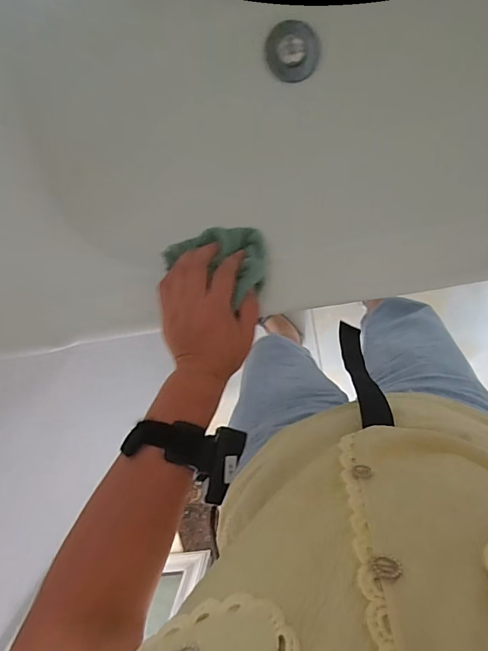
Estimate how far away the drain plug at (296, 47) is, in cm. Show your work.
Opposite edges: (292, 19), (292, 83)
True span ≈ 7.4 cm
Span in the image = 83 − 19 = 64 px
Focal length ≈ 420 px
Distance from the camera = focal length × true span ÷ span in the image = 420 × 7.4 ÷ 64 = 48.6 cm
